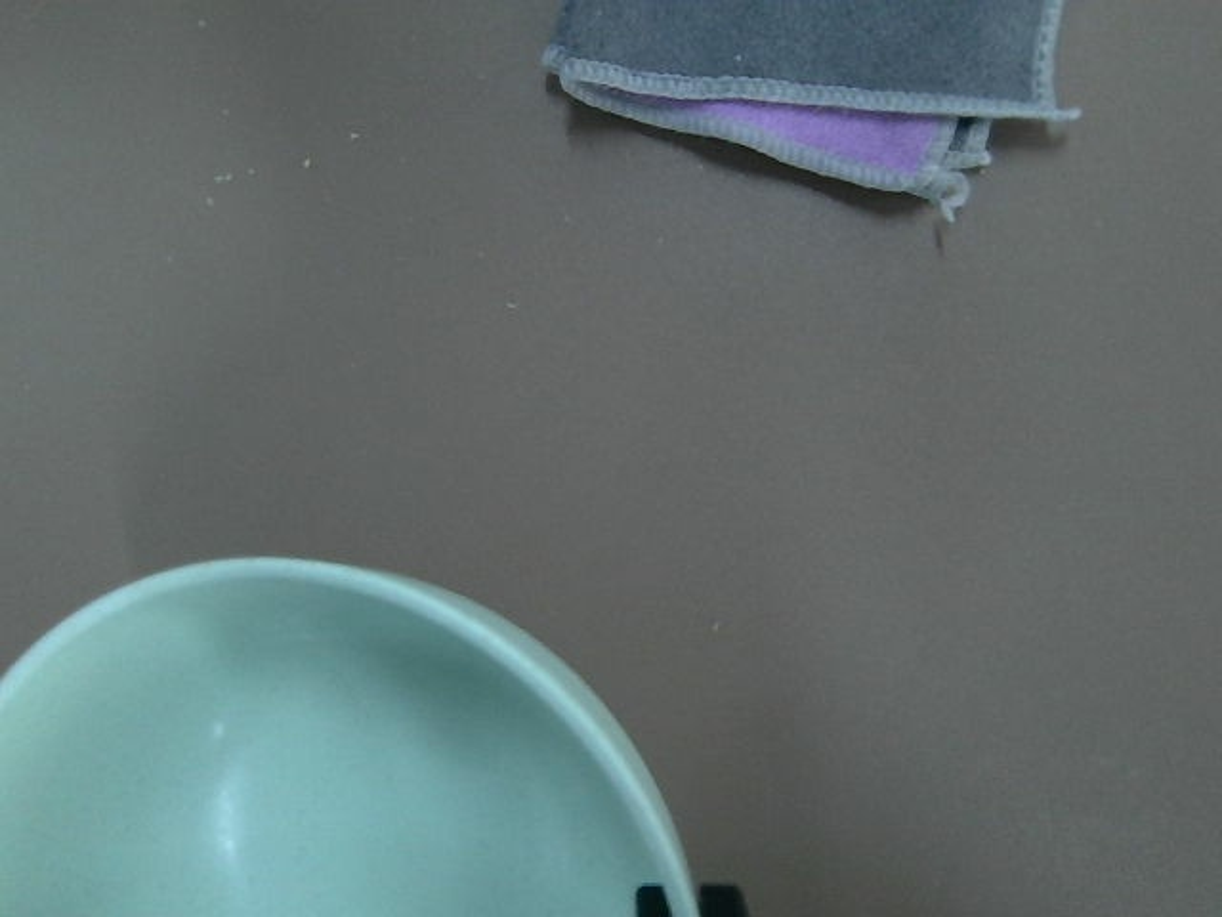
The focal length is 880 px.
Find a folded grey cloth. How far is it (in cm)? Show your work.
Pixel: (804, 77)
Edge pixels: (604, 110), (1079, 110)
Span in pixels = 1079 - 604 = 475 px
Physical span ~ 12.5 cm
Distance from the camera = focal length * physical span / span in pixels = 880 * 12.5 / 475 = 23.2 cm
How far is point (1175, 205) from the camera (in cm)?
22.8
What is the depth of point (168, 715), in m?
0.194
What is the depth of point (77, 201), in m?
0.282
